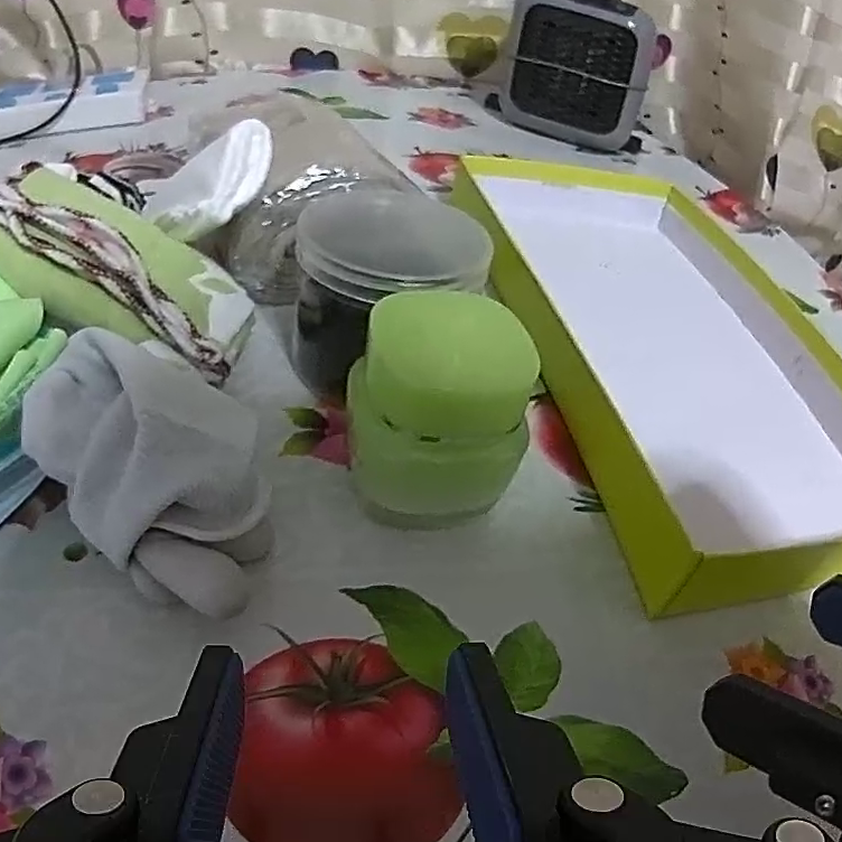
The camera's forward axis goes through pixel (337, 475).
### Tell me the coordinates of the green-lidded jar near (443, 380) in the camera's frame of reference, where the axes are x right, y down, z forward, in mm.
(28, -28, 179)

### In mm, what is the displacement from the camera's optical center to the small heater? Use the axes x right, y down, z forward.
(187, -342, 449)

